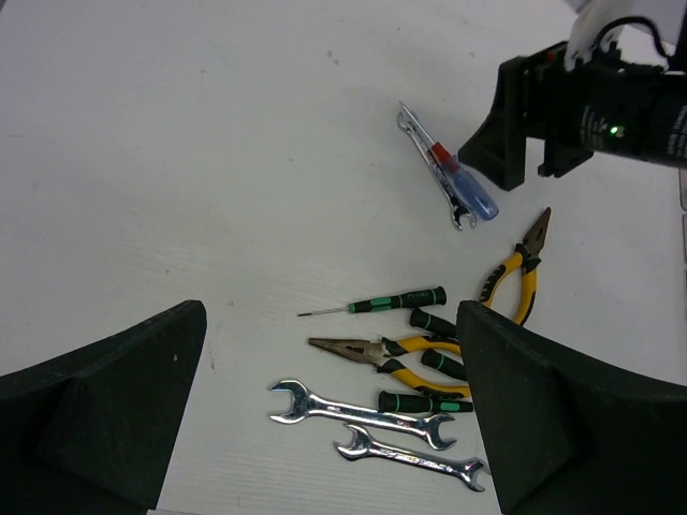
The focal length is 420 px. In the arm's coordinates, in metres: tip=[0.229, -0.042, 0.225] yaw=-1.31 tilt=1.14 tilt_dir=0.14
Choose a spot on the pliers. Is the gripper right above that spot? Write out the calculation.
Pliers: at (361, 351)
Where the gripper would land: (272, 343)
Error right in the picture: about 0.079 m
Error up in the picture: about -0.007 m
Picture right, in the arm's axes = (cos(yaw), sin(yaw)) = (cos(-1.31), sin(-1.31)) = (0.258, -0.966)
Picture up, in the arm's axes = (-sin(yaw), cos(yaw)) = (0.966, 0.258)
Move = error right * picture right + error up * picture up = 0.079 * (0.258, -0.966) + (-0.007) * (0.966, 0.258) = (0.014, -0.078) m
Target = tip + move = (0.229, -0.042) + (0.014, -0.078) = (0.243, -0.120) m
Distance to move = sqrt(0.014^2 + (-0.078)^2) = 0.079 m
Lined up (within 0.02 m)? 0.079 >= 0.02, so no
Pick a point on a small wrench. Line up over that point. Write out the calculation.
Small wrench: at (406, 126)
Where the gripper would land: (272, 343)
Error right in the picture: about 0.134 m
Error up in the picture: about 0.236 m
Picture right, in the arm's axes = (cos(yaw), sin(yaw)) = (cos(-1.31), sin(-1.31)) = (0.258, -0.966)
Picture up, in the arm's axes = (-sin(yaw), cos(yaw)) = (0.966, 0.258)
Move = error right * picture right + error up * picture up = 0.134 * (0.258, -0.966) + 0.236 * (0.966, 0.258) = (0.263, -0.069) m
Target = tip + move = (0.229, -0.042) + (0.263, -0.069) = (0.492, -0.111) m
Distance to move = sqrt(0.263^2 + (-0.069)^2) = 0.272 m
Lined up before the move (within 0.02 m)? 0.272 >= 0.02, so no
